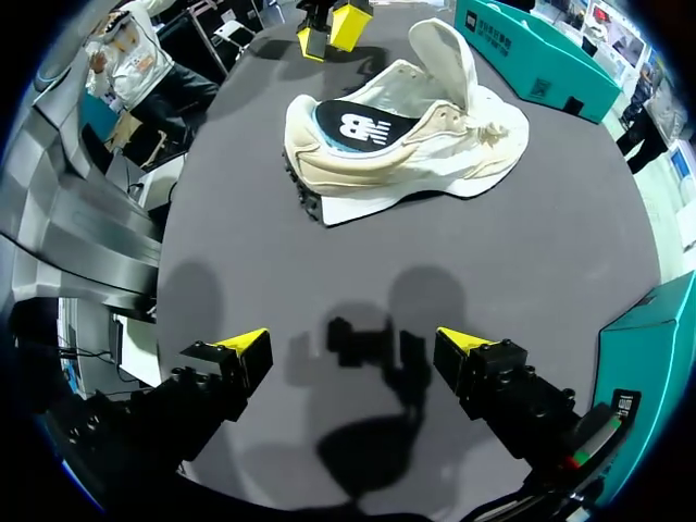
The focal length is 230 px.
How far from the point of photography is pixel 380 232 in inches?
9.05

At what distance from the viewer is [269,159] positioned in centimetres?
28.0

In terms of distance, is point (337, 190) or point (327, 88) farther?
point (327, 88)

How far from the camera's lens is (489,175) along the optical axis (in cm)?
20.1

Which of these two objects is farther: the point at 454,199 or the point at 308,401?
the point at 454,199

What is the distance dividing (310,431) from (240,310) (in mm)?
150

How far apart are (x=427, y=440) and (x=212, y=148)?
1.642 ft

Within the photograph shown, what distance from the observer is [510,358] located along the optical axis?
6.5cm

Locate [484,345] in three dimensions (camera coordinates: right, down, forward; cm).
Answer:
(5.5, 3.9, 7.9)

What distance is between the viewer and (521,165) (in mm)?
230

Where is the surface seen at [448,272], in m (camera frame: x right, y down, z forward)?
(0.093, 0.021, 0.209)

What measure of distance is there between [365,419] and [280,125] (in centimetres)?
38.9

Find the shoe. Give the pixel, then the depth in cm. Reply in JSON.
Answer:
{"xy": [435, 140], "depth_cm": 15.0}

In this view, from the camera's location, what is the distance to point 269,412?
18.8 centimetres

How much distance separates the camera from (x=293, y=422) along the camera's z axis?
183 millimetres

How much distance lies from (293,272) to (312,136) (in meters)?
0.14

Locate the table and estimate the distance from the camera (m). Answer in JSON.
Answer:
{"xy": [250, 250], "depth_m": 0.243}

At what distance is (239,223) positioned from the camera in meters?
0.26

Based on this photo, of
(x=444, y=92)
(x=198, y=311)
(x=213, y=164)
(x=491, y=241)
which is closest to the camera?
(x=444, y=92)
